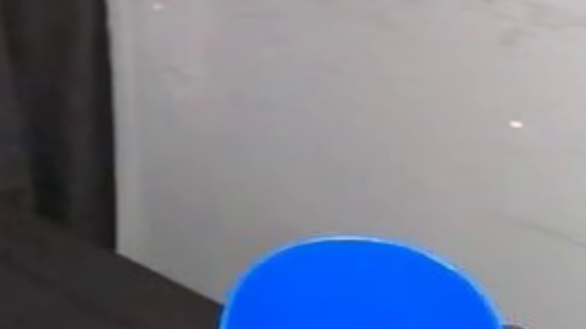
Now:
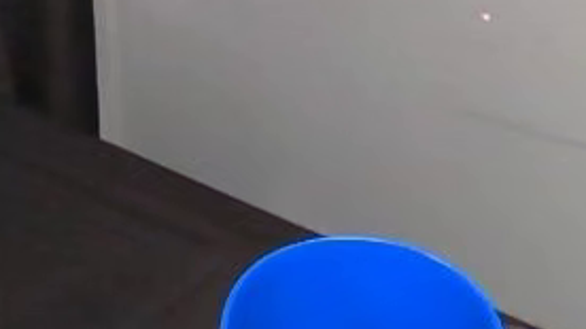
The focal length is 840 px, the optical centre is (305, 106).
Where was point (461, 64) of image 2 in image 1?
[490, 170]
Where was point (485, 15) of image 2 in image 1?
[515, 123]
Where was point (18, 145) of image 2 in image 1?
[48, 268]
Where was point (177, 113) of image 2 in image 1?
[196, 205]
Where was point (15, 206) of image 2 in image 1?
out of view
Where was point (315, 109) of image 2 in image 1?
[339, 207]
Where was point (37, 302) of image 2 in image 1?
out of view
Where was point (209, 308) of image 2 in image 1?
out of view
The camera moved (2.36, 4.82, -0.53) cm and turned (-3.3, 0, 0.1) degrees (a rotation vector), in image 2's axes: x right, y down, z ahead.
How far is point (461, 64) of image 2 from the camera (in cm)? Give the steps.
Match in image 1: (490, 170)
Lens distortion: small
Without the rotation = (490, 170) rotated by (3.3, 0, -0.1) degrees = (490, 121)
Disparity in y = 121 - 64 = 57 px
Pixels from centre = 121 - 106 = 15 px
Depth = (focal length × move down - pixels from centre × move ahead) / disparity = (840 × 4.82 - 15 × (-0.53)) / 57 = (4048.8 - (-7.95)) / 57 = 4056.75 / 57 = 71.2 cm
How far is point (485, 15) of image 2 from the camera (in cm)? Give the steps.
Match in image 1: (515, 123)
Lens distortion: small
Without the rotation = (515, 123) rotated by (3.3, 0, -0.1) degrees = (515, 74)
Disparity in y = 74 - 15 = 59 px
Pixels from centre = 74 - 106 = -32 px
Depth = (focal length × move down - pixels from centre × move ahead) / disparity = (840 × 4.82 - (-32) × (-0.53)) / 59 = (4048.8 - 16.96) / 59 = 4031.84 / 59 = 68.3 cm
